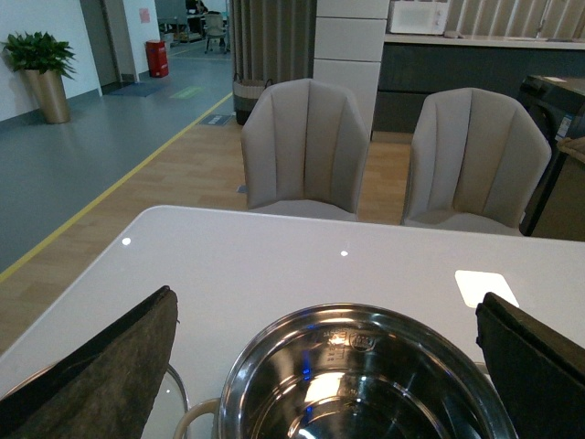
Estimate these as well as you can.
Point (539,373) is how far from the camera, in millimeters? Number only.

78

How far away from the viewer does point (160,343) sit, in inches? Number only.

3.5

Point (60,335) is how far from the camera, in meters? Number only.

0.529

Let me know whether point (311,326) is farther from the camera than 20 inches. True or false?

false

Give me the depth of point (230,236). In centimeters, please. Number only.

77.0

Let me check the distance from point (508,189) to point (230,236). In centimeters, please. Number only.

105.7

